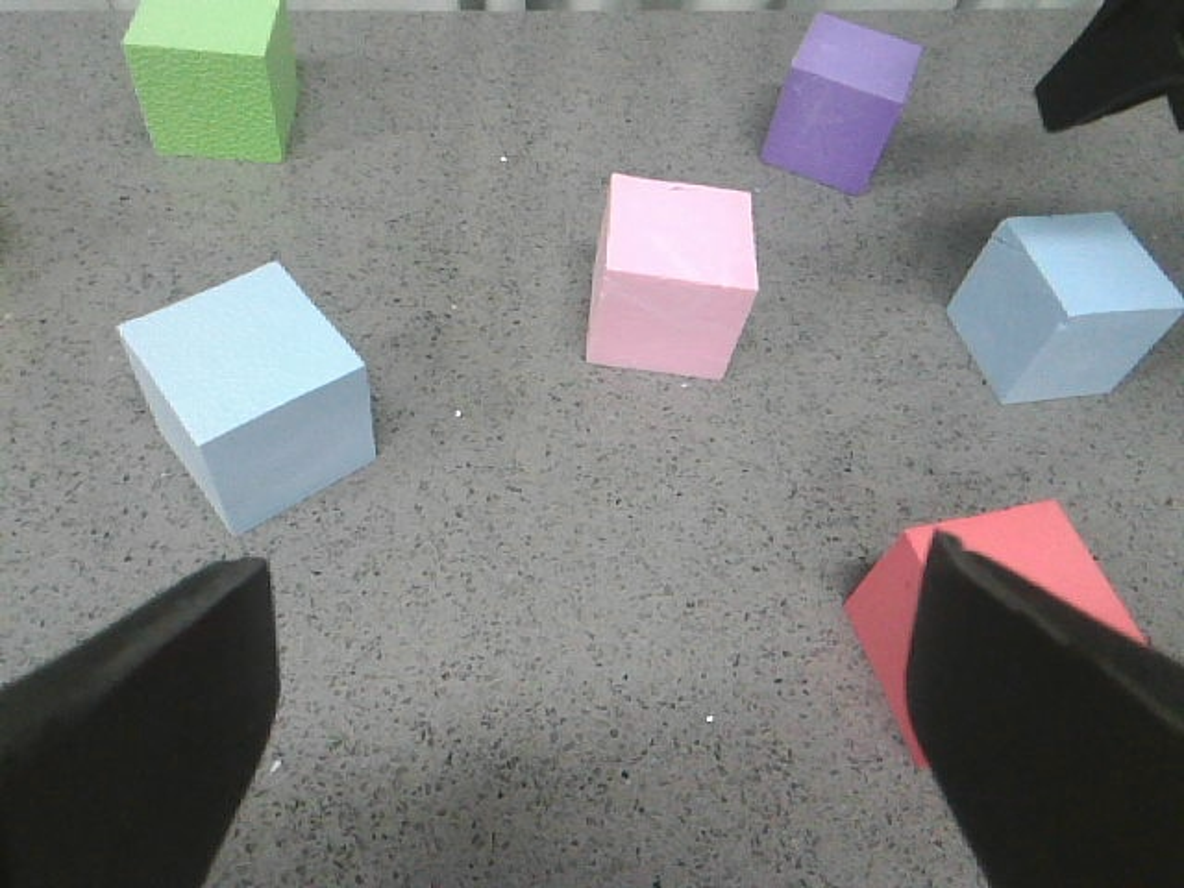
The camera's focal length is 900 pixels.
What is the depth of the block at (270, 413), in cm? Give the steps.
Actual size ≈ 8.2 cm
Opposite edges: (205, 291), (312, 492)
Apparent size = √((312 - 205)² + (492 - 291)²) = 228 px
Depth = focal length × actual size / apparent size = 900 × 8.2 / 228 = 32.4 cm
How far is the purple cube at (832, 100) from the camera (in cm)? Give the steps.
Actual size ≈ 5.9 cm
Opposite edges: (784, 83), (894, 123)
Apparent size = √((894 - 784)² + (123 - 83)²) = 117 px
Depth = focal length × actual size / apparent size = 900 × 5.9 / 117 = 45.4 cm
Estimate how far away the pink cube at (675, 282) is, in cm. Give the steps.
Actual size ≈ 8.0 cm
Opposite edges: (663, 371), (689, 186)
Apparent size = √((689 - 663)² + (371 - 186)²) = 187 px
Depth = focal length × actual size / apparent size = 900 × 8.0 / 187 = 38.5 cm
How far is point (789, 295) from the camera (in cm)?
44.7
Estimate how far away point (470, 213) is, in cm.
45.3
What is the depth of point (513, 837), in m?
0.285
